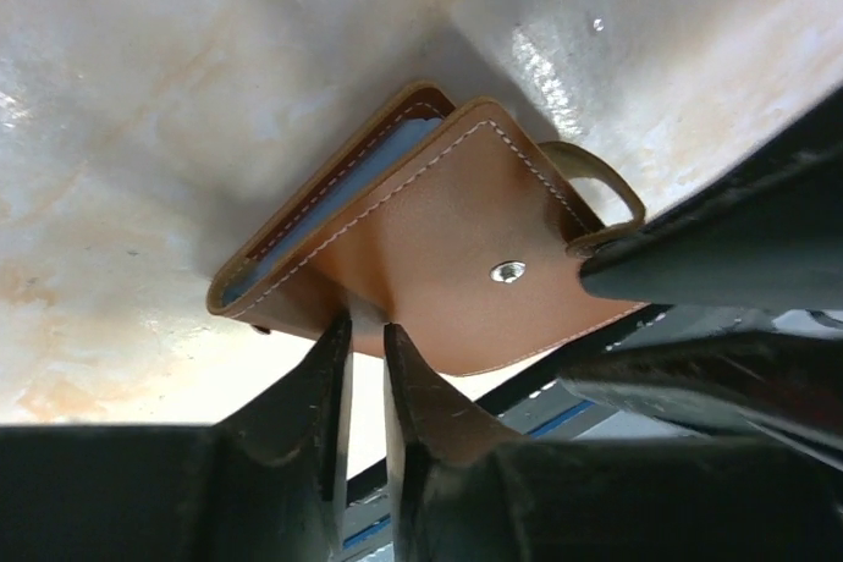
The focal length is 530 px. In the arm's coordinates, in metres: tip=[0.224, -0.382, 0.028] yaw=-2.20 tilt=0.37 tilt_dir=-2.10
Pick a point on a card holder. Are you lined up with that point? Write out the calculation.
Card holder: pixel (440, 213)
Spot straight below the gripper: (361, 331)
Offset right in the picture ~ 0.016 m
Offset up in the picture ~ 0.046 m
Picture right, in the arm's axes = (cos(yaw), sin(yaw)) = (cos(-2.20), sin(-2.20)) = (-0.589, -0.808)
Picture up, in the arm's axes = (-sin(yaw), cos(yaw)) = (0.808, -0.589)
Move = offset right * picture right + offset up * picture up = 0.016 * (-0.589, -0.808) + 0.046 * (0.808, -0.589) = (0.028, -0.040) m
New position = tip + move = (0.224, -0.382) + (0.028, -0.040) = (0.252, -0.422) m
Distance to move = sqrt(0.028**2 + (-0.040)**2) = 0.049 m
Lined up (within 0.02 m)? 0.049 >= 0.02, so no
